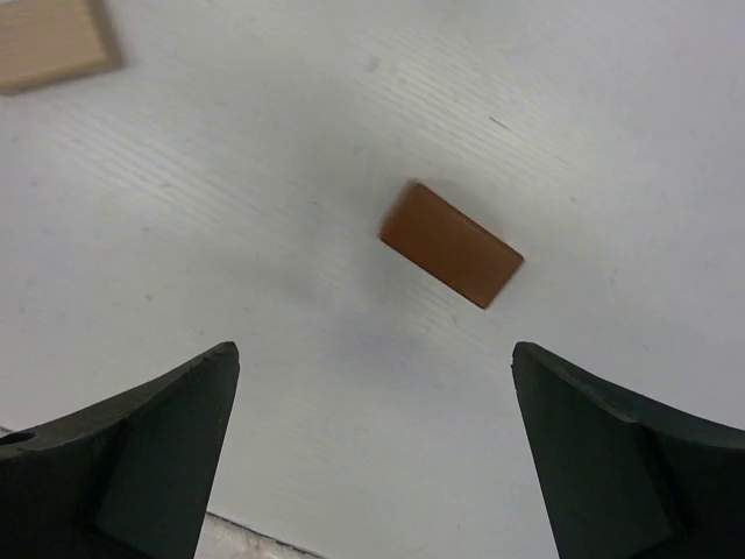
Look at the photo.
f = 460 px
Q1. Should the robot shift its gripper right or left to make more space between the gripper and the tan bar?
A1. right

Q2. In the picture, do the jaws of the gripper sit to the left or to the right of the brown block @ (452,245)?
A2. left

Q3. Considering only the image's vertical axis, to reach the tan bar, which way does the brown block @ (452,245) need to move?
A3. up

